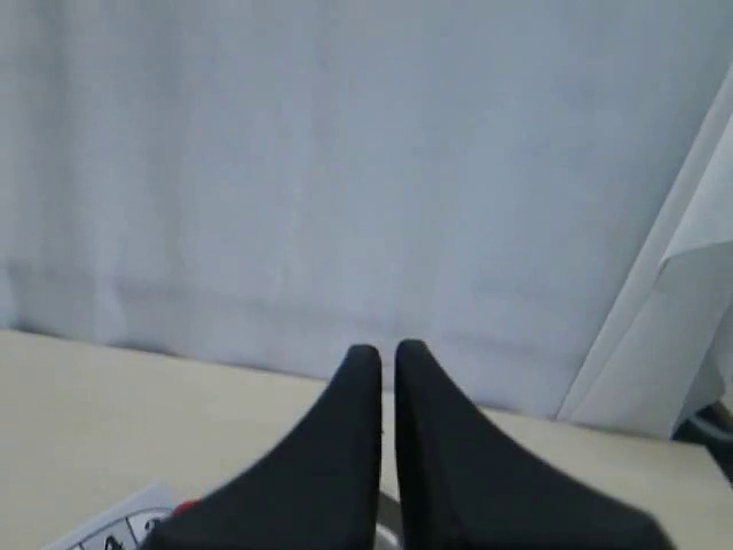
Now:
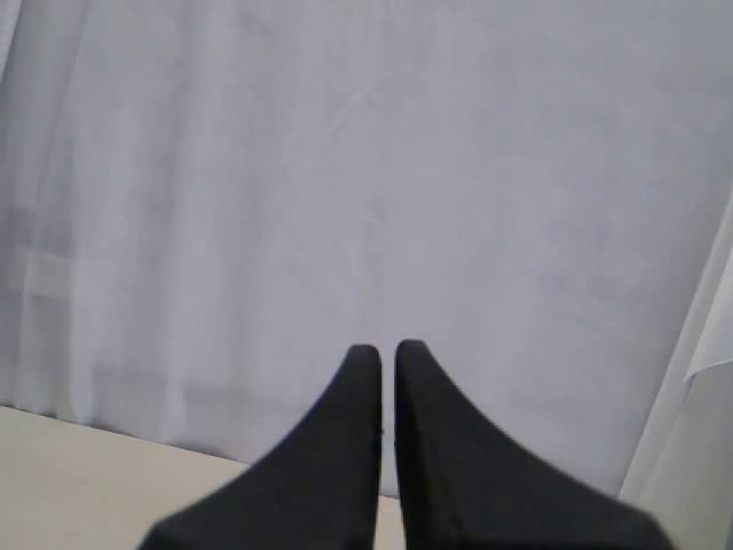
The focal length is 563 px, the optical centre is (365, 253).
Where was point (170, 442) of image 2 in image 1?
[106, 342]
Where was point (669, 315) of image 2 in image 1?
[651, 194]
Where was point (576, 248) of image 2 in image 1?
[556, 120]
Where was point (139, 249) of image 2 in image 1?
[34, 129]
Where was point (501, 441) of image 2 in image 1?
on the gripper
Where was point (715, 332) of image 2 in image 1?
[699, 213]
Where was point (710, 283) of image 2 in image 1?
[701, 158]
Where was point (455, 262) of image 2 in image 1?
[416, 140]
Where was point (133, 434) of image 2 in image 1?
[66, 335]
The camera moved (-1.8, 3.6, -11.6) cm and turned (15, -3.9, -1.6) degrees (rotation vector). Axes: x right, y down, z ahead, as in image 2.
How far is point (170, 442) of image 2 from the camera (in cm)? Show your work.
Match in image 1: (106, 342)
Lens distortion: small
Without the rotation = (106, 342) rotated by (-15, 3.9, 1.6) degrees = (129, 491)
Parallax in y = 491 - 442 = 49 px
Pixels from centre = 491 - 253 = 238 px
Depth = (focal length * move down - pixels from centre * move ahead) / parallax = (563 * 3.6 - 238 * (-11.6)) / 49 = (2026.8 - (-2760.8)) / 49 = 4787.6 / 49 = 97.7 cm
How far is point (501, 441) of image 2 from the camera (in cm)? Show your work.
Match in image 1: it moves with the camera, so can't triangulate
Depth by eye ~ 7.7 cm
